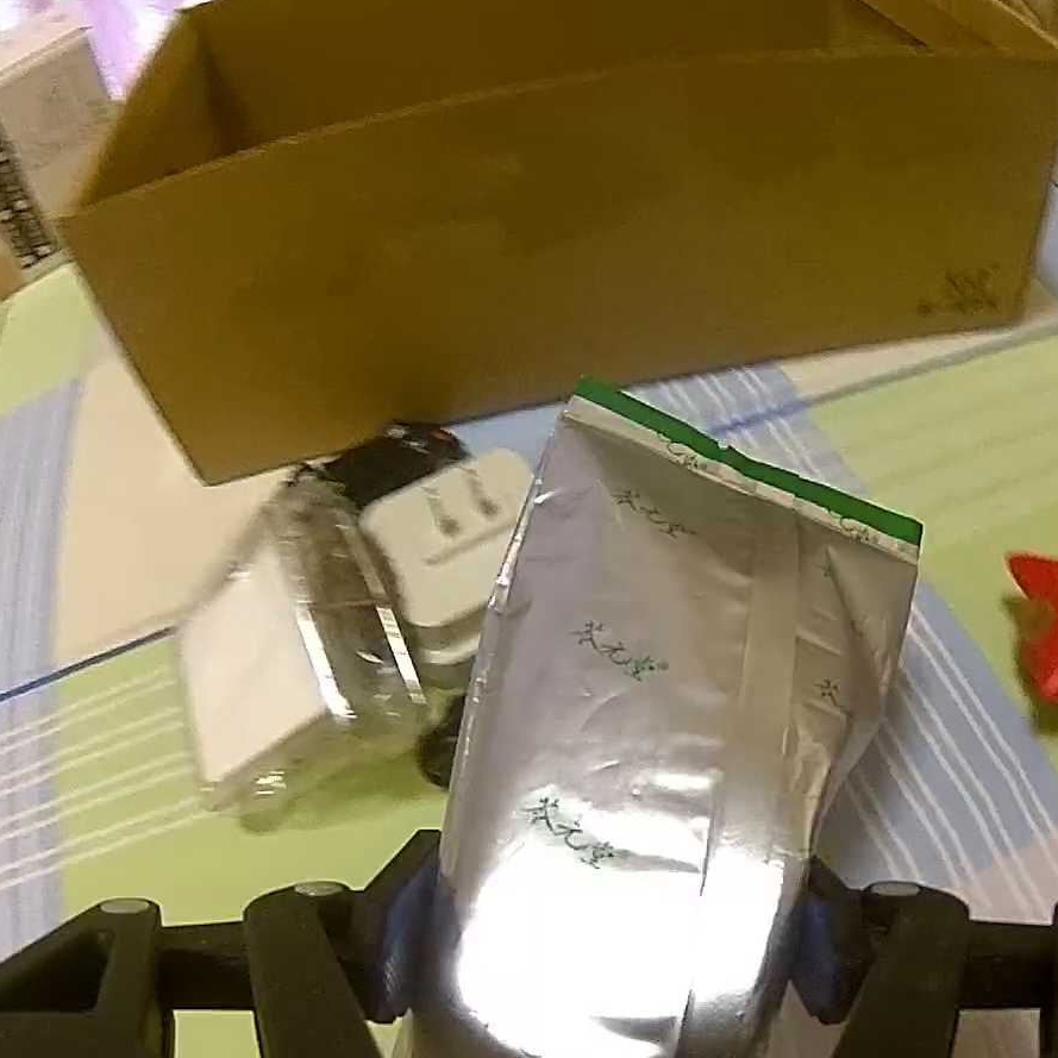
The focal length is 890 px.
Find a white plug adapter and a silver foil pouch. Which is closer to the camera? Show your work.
White plug adapter: pixel (442, 545), depth ≈ 25.2 cm
Silver foil pouch: pixel (680, 700), depth ≈ 13.4 cm
Depths: 13.4 < 25.2
Closer: silver foil pouch
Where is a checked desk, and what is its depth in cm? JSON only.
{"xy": [1049, 438], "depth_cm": 29.4}
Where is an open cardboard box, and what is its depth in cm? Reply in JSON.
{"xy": [584, 224], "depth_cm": 24.7}
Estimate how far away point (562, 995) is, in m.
0.117
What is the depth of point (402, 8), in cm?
33.5
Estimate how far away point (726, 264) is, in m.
0.273
